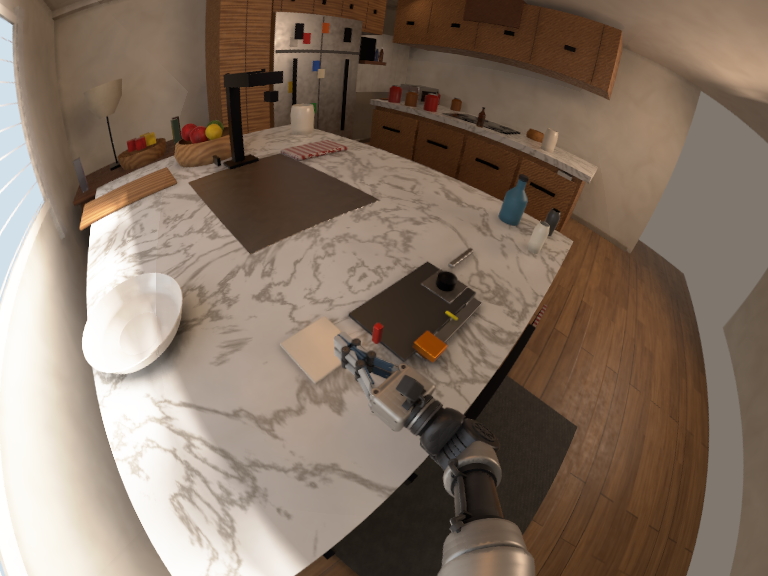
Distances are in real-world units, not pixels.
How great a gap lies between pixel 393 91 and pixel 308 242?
3856 mm

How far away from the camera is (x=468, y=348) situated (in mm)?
660

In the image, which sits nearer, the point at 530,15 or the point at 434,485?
the point at 434,485

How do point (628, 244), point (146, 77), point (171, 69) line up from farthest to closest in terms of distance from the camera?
1. point (628, 244)
2. point (171, 69)
3. point (146, 77)

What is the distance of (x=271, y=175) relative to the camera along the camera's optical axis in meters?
1.273

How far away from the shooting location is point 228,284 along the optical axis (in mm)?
724

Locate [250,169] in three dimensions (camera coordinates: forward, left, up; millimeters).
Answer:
(1325, 699, 621)

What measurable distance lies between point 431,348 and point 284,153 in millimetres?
1430

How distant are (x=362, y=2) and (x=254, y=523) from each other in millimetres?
4561

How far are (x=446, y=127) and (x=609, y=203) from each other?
2624 mm

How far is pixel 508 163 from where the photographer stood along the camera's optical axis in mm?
2953

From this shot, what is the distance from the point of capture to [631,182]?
2.831 metres

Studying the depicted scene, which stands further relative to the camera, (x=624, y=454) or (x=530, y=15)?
(x=530, y=15)

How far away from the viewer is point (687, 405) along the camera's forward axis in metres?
1.438

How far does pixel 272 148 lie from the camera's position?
1.608 meters

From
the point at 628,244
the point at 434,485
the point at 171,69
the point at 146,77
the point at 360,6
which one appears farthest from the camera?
the point at 628,244

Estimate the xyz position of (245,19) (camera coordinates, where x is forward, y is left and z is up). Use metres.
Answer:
(1.761, 1.375, 2.666)

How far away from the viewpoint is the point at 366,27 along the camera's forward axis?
2751mm

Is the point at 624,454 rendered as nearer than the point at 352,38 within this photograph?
Yes

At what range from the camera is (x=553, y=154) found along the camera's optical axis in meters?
2.717

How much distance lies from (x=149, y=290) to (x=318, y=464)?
0.649 m

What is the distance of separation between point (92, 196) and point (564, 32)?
4.795 metres

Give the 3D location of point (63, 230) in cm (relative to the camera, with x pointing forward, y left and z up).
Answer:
(113.3, 230.9, 41.4)
